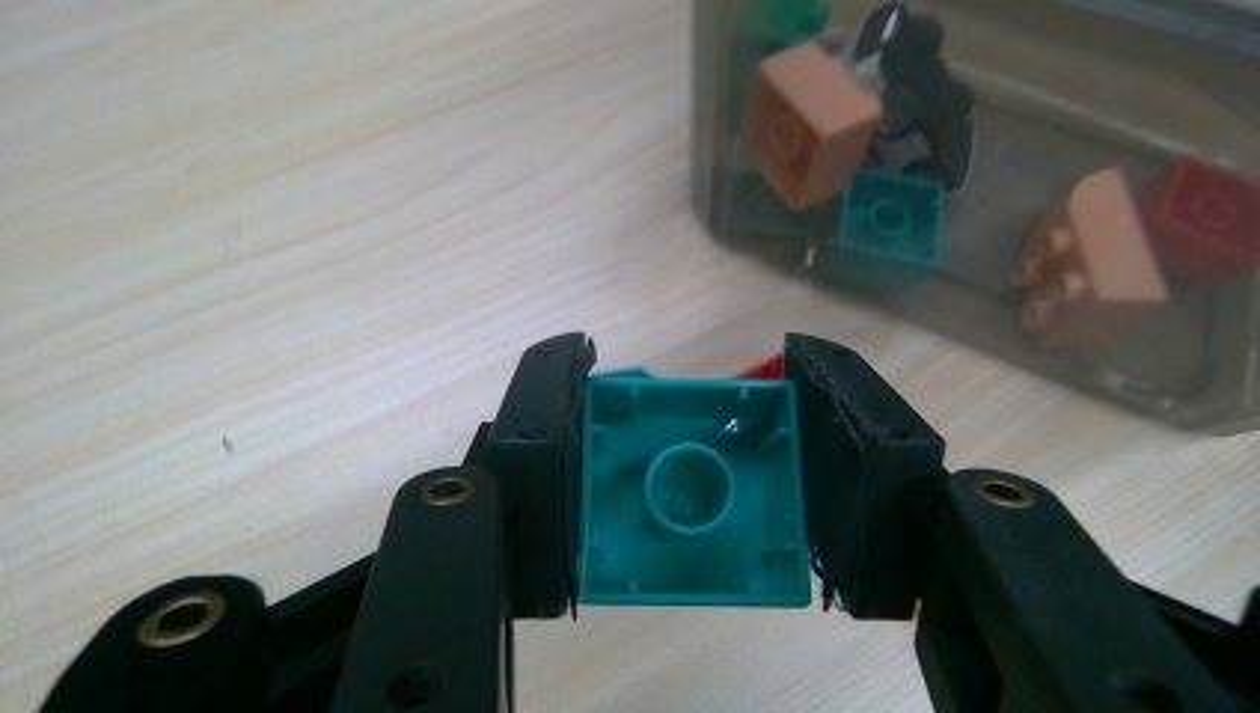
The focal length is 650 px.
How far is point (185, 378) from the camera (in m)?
0.212
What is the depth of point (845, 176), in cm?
19.0
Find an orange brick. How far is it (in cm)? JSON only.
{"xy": [815, 111], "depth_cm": 16.9}
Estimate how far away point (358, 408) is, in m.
0.208
